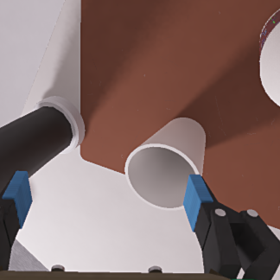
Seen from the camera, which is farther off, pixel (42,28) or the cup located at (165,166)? pixel (42,28)
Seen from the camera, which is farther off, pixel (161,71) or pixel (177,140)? pixel (161,71)
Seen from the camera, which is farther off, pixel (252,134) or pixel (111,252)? pixel (111,252)
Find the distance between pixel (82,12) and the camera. approximately 308 millimetres
